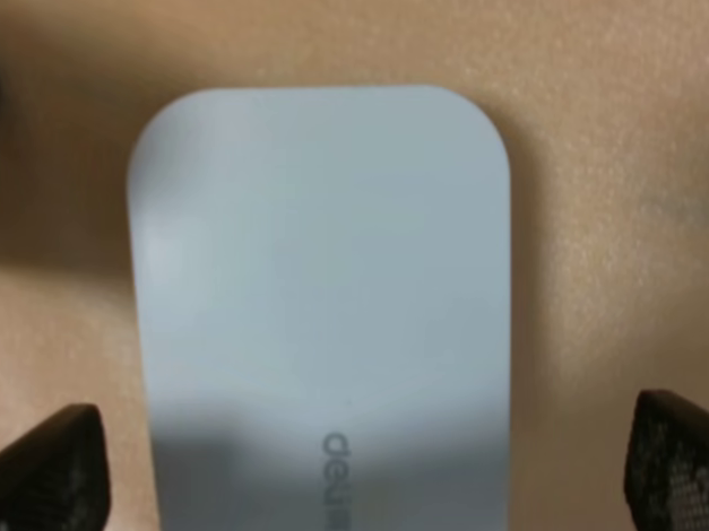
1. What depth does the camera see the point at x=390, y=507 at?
About 0.13 m
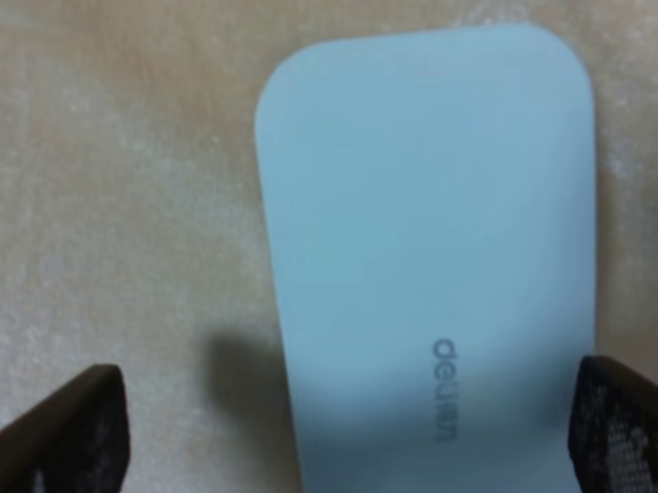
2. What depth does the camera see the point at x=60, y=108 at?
About 0.13 m
